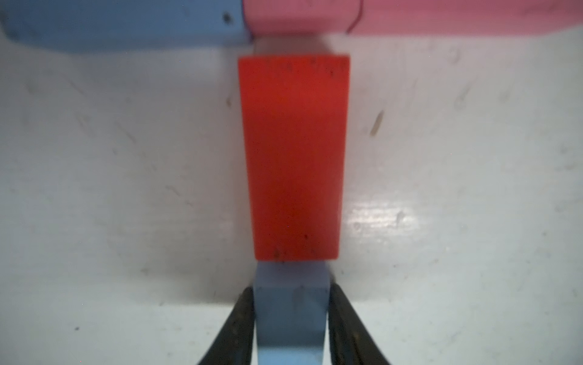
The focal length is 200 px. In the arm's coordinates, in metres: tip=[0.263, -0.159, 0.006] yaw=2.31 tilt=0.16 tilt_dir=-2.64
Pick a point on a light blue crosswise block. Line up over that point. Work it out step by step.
Light blue crosswise block: at (296, 325)
Going straight down, the gripper lands at: (290, 294)
Error right in the picture ≈ 0.002 m
Error up in the picture ≈ 0.002 m
Picture right, in the arm's axes = (cos(yaw), sin(yaw)) = (cos(2.31), sin(2.31)) = (-0.674, 0.739)
Picture up, in the arm's axes = (-sin(yaw), cos(yaw)) = (-0.739, -0.674)
Move = error right * picture right + error up * picture up = 0.002 * (-0.674, 0.739) + 0.002 * (-0.739, -0.674) = (-0.003, 0.000) m
Target = tip + move = (0.263, -0.159) + (-0.003, 0.000) = (0.260, -0.159) m
Length of the move = sqrt((-0.003)^2 + 0.000^2) = 0.003 m
Lined up before the move (within 0.02 m)? 0.003 < 0.02, so yes
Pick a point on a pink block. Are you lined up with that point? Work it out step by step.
Pink block: at (387, 17)
Going straight down, the gripper lands at: (290, 294)
Error right in the picture ≈ 0.024 m
Error up in the picture ≈ 0.096 m
Picture right, in the arm's axes = (cos(yaw), sin(yaw)) = (cos(2.31), sin(2.31)) = (-0.674, 0.739)
Picture up, in the arm's axes = (-sin(yaw), cos(yaw)) = (-0.739, -0.674)
Move = error right * picture right + error up * picture up = 0.024 * (-0.674, 0.739) + 0.096 * (-0.739, -0.674) = (-0.087, -0.047) m
Target = tip + move = (0.263, -0.159) + (-0.087, -0.047) = (0.176, -0.206) m
Length of the move = sqrt((-0.087)^2 + (-0.047)^2) = 0.099 m
Lined up (within 0.02 m)? 0.099 >= 0.02, so no
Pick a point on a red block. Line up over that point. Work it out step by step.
Red block: at (282, 165)
Going straight down, the gripper lands at: (290, 294)
Error right in the picture ≈ -0.003 m
Error up in the picture ≈ 0.062 m
Picture right, in the arm's axes = (cos(yaw), sin(yaw)) = (cos(2.31), sin(2.31)) = (-0.674, 0.739)
Picture up, in the arm's axes = (-sin(yaw), cos(yaw)) = (-0.739, -0.674)
Move = error right * picture right + error up * picture up = -0.003 * (-0.674, 0.739) + 0.062 * (-0.739, -0.674) = (-0.044, -0.044) m
Target = tip + move = (0.263, -0.159) + (-0.044, -0.044) = (0.219, -0.203) m
Length of the move = sqrt((-0.044)^2 + (-0.044)^2) = 0.062 m
Lined up before the move (within 0.02 m)? 0.062 >= 0.02, so no
